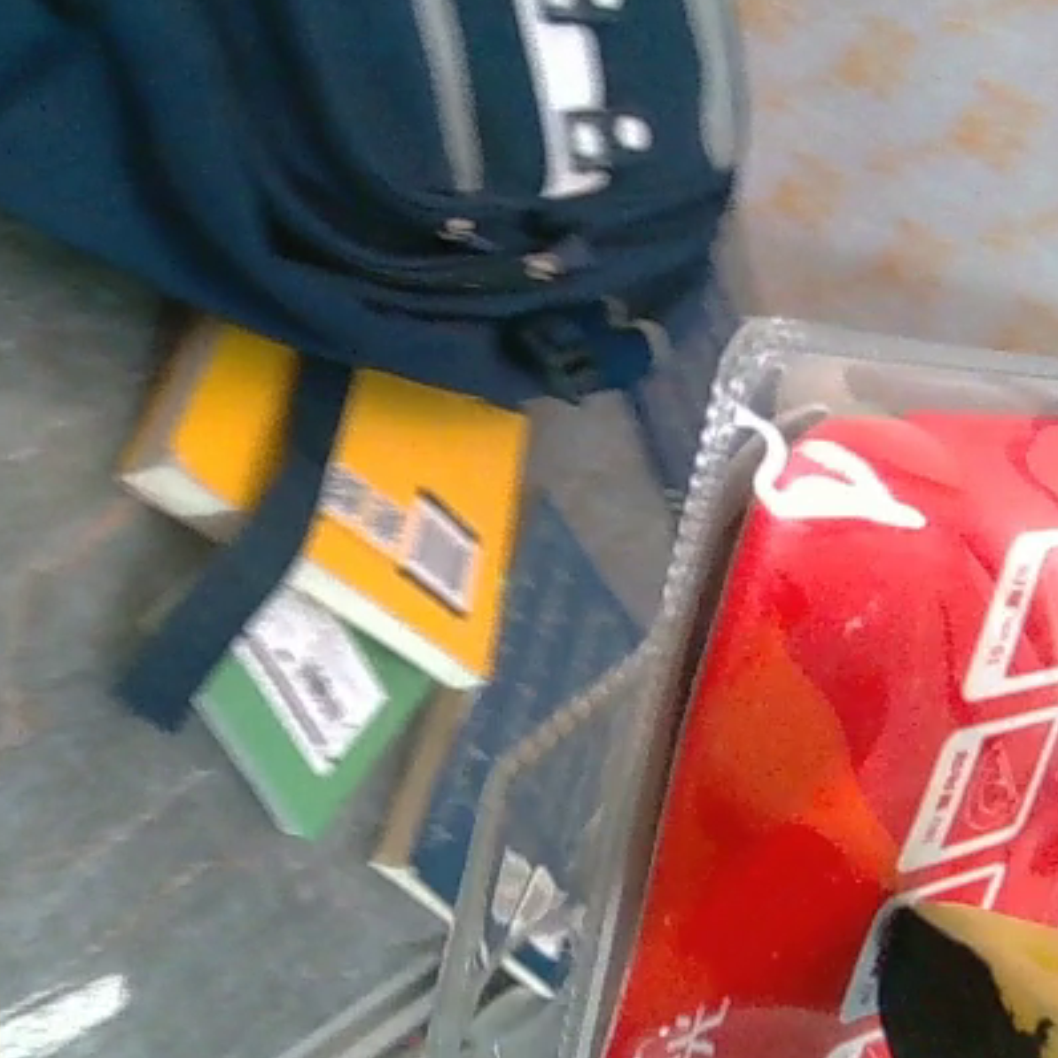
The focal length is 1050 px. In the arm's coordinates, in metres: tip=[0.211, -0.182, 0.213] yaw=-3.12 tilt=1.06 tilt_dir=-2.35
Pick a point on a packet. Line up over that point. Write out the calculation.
Packet: at (857, 809)
Where the gripper would land: (430, 958)
Gap right in the picture ≈ 0.014 m
Gap up in the picture ≈ 0.013 m
Picture right, in the arm's axes = (cos(yaw), sin(yaw)) = (cos(-3.12), sin(-3.12)) = (-1.000, -0.022)
Picture up, in the arm's axes = (-sin(yaw), cos(yaw)) = (0.022, -1.000)
Move = gap right · picture right + gap up · picture up = 0.014 · (-1.000, -0.022) + 0.013 · (0.022, -1.000) = (-0.014, -0.013) m
Goal = tip + move = (0.211, -0.182) + (-0.014, -0.013) = (0.197, -0.195) m
Distance to move = √((-0.014)² + (-0.013)²) = 0.019 m
Lined up before moving (within 0.02 m)? 0.019 < 0.02, so yes
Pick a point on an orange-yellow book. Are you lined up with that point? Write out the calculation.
Orange-yellow book: at (378, 503)
Where the gripper would land: (430, 958)
Gap right in the picture ≈ 0.177 m (as if seen from straight overhead; perspective puts the point's pixel left of the landing spot)
Gap up in the picture ≈ 0.108 m
Picture right, in the arm's axes = (cos(yaw), sin(yaw)) = (cos(-3.12), sin(-3.12)) = (-1.000, -0.022)
Picture up, in the arm's axes = (-sin(yaw), cos(yaw)) = (0.022, -1.000)
Move = gap right · picture right + gap up · picture up = 0.177 · (-1.000, -0.022) + 0.108 · (0.022, -1.000) = (-0.175, -0.112) m
Goal = tip + move = (0.211, -0.182) + (-0.175, -0.112) = (0.036, -0.294) m
Distance to move = √((-0.175)² + (-0.112)²) = 0.208 m
Lined up (within 0.02 m)? 0.208 ≥ 0.02, so no
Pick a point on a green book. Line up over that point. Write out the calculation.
Green book: at (315, 719)
Where the gripper would land: (430, 958)
Gap right in the picture ≈ 0.169 m (as if seen from straight overhead; perspective puts the point's pixel left of the landing spot)
Gap up in the picture ≈ 0.036 m
Picture right, in the arm's axes = (cos(yaw), sin(yaw)) = (cos(-3.12), sin(-3.12)) = (-1.000, -0.022)
Picture up, in the arm's axes = (-sin(yaw), cos(yaw)) = (0.022, -1.000)
Move = gap right · picture right + gap up · picture up = 0.169 · (-1.000, -0.022) + 0.036 · (0.022, -1.000) = (-0.168, -0.040) m
Goal = tip + move = (0.211, -0.182) + (-0.168, -0.040) = (0.043, -0.222) m
Distance to move = √((-0.168)² + (-0.040)²) = 0.173 m
Lined up before moving (within 0.02 m)? 0.173 ≥ 0.02, so no
